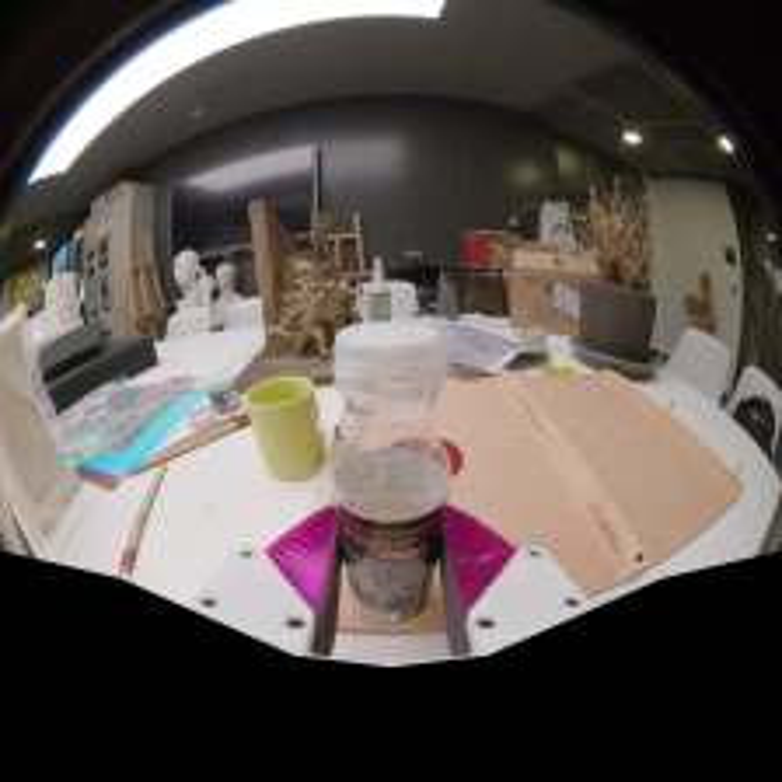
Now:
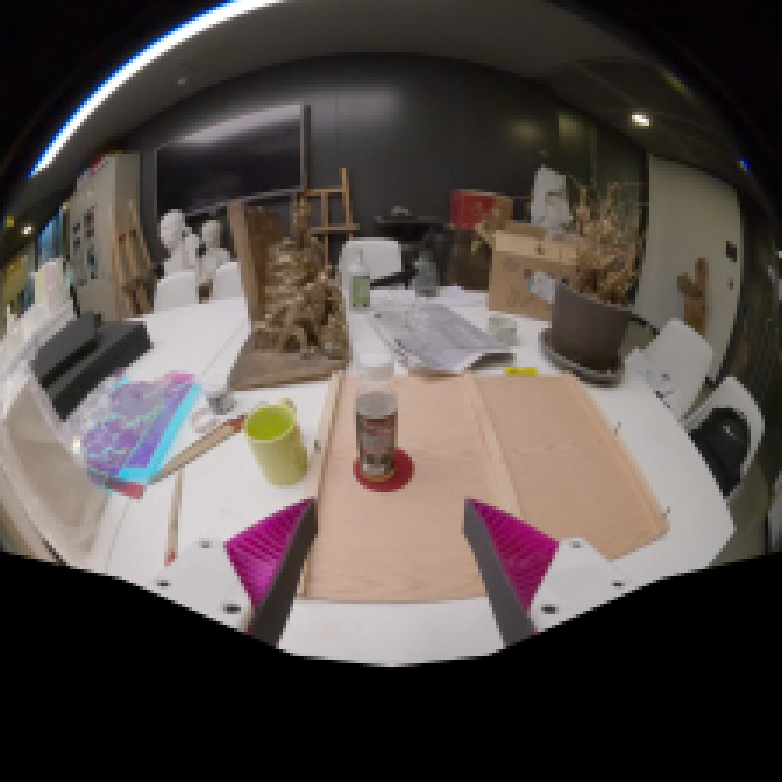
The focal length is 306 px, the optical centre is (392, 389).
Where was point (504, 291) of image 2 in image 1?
[527, 307]
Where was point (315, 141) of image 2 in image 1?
[327, 187]
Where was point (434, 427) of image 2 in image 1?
[479, 418]
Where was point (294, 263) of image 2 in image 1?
[314, 270]
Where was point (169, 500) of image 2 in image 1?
[144, 493]
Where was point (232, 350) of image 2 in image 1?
[242, 364]
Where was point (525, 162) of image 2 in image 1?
[529, 202]
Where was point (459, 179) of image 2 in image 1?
[467, 222]
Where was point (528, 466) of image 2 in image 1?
[595, 448]
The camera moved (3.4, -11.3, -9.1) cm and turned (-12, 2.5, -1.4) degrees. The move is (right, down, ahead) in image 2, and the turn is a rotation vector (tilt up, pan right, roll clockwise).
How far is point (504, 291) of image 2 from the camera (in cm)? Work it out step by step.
Same point in image 1: (527, 307)
Lens distortion: too large to triangulate
Estimated depth ≈ 94.0 cm
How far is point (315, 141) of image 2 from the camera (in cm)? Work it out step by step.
Same point in image 1: (327, 187)
Lens distortion: too large to triangulate
Estimated depth ≈ 174.7 cm
